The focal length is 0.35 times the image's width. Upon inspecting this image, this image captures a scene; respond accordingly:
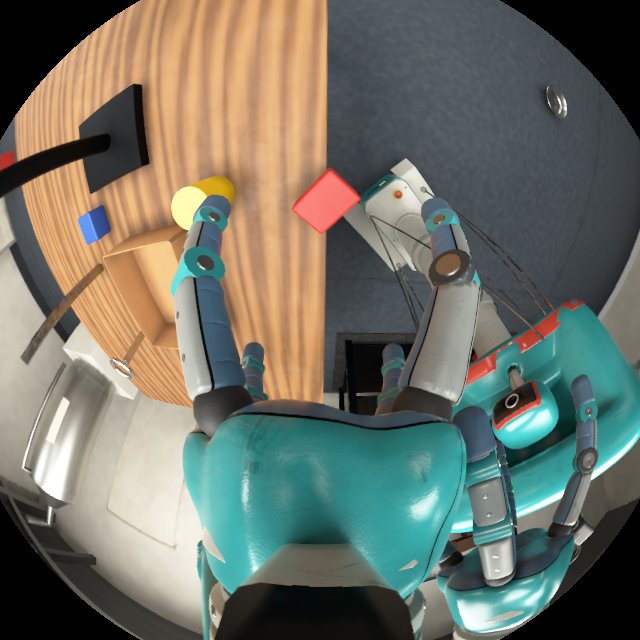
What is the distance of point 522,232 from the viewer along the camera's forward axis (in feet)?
3.346

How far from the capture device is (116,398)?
2196 millimetres

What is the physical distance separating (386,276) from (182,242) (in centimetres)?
127.7

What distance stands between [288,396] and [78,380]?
1.843m

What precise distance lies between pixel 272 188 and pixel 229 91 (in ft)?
0.607

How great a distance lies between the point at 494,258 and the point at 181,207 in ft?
5.779

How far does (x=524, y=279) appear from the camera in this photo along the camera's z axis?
1.280 metres

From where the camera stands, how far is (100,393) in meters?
1.110

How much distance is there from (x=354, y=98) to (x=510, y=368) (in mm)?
1208

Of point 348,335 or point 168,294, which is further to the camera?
point 348,335

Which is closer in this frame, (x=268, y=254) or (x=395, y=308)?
(x=268, y=254)

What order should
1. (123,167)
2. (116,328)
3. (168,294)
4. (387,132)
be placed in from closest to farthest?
(123,167) < (168,294) < (116,328) < (387,132)

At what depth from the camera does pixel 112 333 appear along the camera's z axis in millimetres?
562

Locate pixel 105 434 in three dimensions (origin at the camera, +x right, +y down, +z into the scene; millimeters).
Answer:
(-3027, 1616, 1750)

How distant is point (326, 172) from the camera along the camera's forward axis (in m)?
0.244

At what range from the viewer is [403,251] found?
3.279ft

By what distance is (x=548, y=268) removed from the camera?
1.163 m

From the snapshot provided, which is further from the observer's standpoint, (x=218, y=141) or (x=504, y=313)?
(x=504, y=313)

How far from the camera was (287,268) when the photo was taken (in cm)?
40.1

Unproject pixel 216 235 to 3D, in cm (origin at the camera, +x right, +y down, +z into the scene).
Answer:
(-3.7, -3.1, 7.0)

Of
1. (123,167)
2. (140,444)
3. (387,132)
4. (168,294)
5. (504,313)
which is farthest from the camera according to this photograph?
(140,444)

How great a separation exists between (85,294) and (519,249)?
7.909 feet

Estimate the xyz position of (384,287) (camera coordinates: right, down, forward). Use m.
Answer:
(0.435, -0.219, 1.439)
